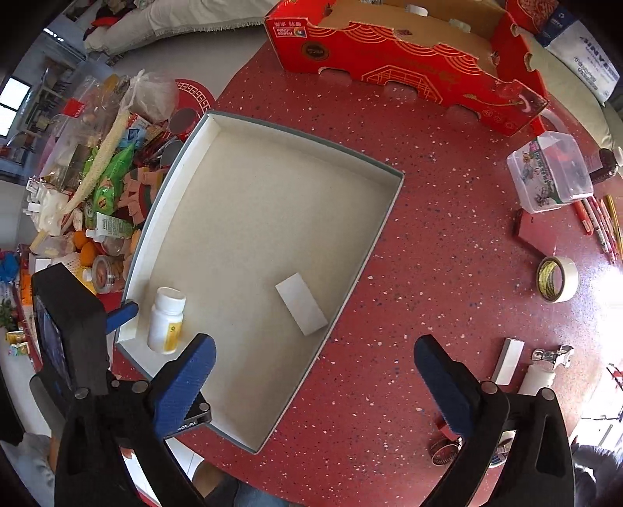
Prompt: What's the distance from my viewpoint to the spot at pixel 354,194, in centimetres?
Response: 20.3cm

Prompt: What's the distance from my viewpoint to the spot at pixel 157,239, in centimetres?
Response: 22.3cm

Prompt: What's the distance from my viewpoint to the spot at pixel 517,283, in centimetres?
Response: 18.3cm

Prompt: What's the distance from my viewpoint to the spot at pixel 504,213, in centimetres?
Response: 18.7cm

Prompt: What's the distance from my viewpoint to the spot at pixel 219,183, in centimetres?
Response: 22.3cm

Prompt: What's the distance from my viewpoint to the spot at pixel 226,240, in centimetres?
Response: 21.9cm

